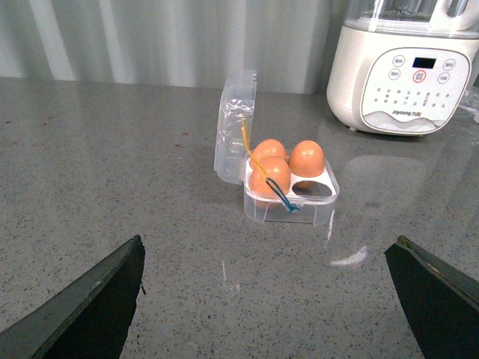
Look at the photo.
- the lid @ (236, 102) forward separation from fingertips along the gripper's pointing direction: 18.2 cm
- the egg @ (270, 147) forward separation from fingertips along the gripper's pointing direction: 24.0 cm
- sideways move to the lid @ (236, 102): 1.0 cm to the left
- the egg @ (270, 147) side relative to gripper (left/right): right
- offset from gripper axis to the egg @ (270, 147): 2.8 cm to the right, 6.6 cm down
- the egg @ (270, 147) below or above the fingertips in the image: above
